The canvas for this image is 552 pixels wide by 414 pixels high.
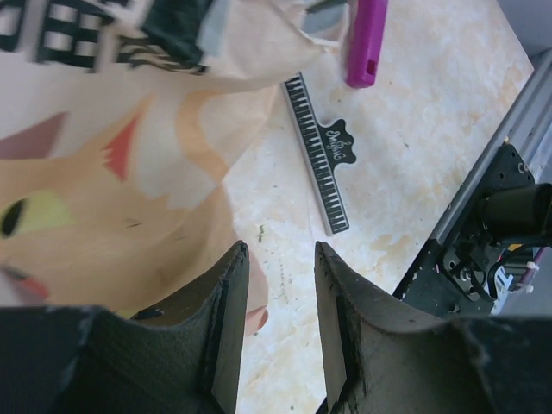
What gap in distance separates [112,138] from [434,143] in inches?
13.45

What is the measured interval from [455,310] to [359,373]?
0.340 meters

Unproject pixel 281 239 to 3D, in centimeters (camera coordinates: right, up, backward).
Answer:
(0.1, -2.6, -27.6)

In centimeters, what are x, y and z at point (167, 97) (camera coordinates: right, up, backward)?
(-4.2, 4.1, -12.4)

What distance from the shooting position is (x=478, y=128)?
406 mm

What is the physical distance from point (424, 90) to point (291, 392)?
0.330m

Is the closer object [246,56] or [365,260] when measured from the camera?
[246,56]

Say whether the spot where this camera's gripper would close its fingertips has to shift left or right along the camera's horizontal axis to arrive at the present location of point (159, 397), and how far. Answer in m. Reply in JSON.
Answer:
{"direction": "left", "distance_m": 0.020}

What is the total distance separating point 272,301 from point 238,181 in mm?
99

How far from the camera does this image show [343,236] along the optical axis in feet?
0.997

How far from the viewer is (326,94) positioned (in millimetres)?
309

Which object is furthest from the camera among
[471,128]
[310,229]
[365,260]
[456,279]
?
[471,128]

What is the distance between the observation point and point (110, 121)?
0.115 metres

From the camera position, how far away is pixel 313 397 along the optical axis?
277 millimetres

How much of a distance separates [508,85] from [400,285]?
322 millimetres

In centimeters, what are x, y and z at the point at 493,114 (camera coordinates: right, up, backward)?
(27.1, 11.8, -42.3)

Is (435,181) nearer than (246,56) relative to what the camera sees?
No

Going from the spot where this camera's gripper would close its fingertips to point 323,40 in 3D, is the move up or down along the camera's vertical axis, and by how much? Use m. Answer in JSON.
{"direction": "up", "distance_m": 0.078}

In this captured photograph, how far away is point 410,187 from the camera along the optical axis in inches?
13.64

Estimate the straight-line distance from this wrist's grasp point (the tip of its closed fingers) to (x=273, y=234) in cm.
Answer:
12.4

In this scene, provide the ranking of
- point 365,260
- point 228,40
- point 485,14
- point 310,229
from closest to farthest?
point 228,40, point 310,229, point 365,260, point 485,14

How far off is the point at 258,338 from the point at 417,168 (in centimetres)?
23.4

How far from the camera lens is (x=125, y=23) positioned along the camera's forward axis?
0.093 metres

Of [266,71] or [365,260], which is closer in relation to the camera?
[266,71]

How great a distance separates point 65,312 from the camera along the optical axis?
0.035 m

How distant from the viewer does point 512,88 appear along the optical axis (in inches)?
17.62

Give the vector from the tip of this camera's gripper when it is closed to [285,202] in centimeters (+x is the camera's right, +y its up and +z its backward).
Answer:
(0.3, 2.4, -13.1)
